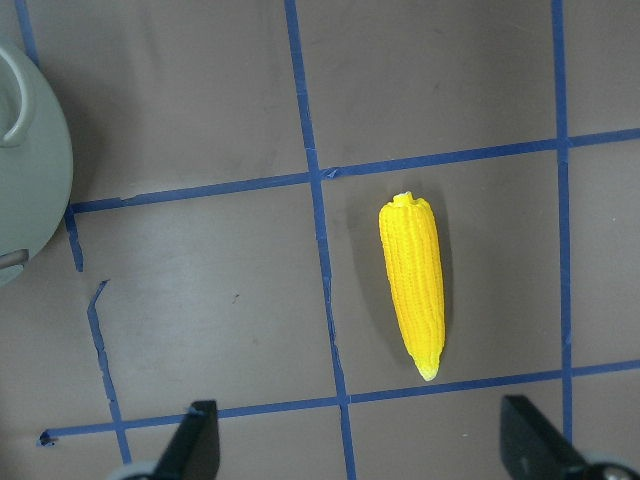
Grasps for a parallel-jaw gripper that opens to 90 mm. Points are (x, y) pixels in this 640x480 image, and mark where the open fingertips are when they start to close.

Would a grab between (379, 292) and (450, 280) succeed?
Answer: Yes

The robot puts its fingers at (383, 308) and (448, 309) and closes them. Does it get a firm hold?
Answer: Yes

